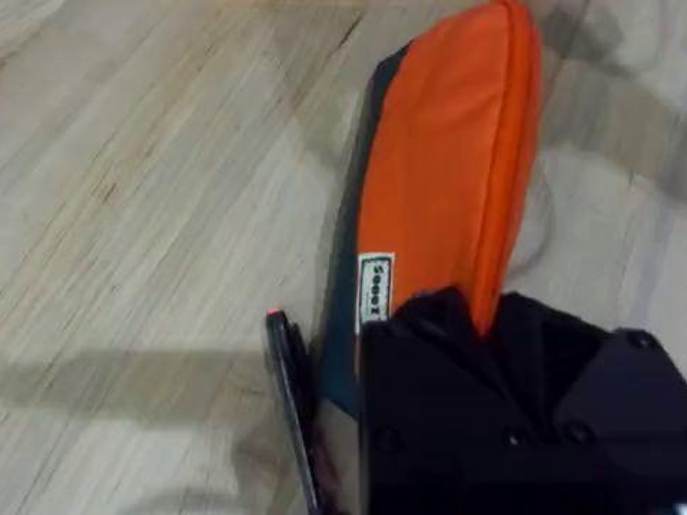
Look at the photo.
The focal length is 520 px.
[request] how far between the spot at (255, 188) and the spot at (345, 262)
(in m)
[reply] roughly 0.064 meters
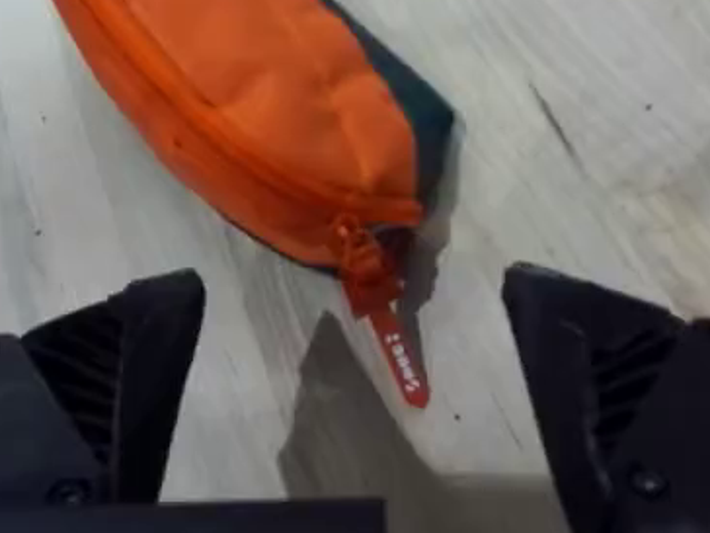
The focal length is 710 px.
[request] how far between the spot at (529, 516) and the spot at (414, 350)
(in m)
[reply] roughly 0.063 meters
